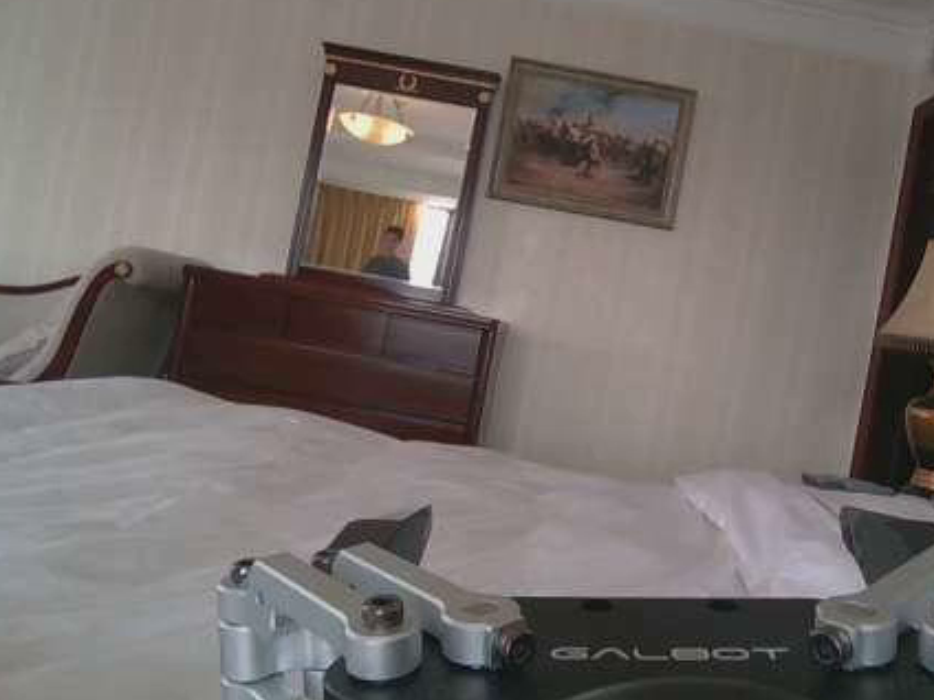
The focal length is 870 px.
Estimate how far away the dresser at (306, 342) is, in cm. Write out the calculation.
Actual size ~ 115.2 cm
Endpoints: (181, 314), (488, 383)
Apparent size = sqrt((488 - 181)**2 + (383 - 314)**2) = 315 px
Depth = focal length * actual size / apparent size = 870 * 115.2 / 315 = 318.2 cm
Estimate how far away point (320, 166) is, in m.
3.601
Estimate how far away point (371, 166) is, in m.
3.616
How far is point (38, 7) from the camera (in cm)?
359.0
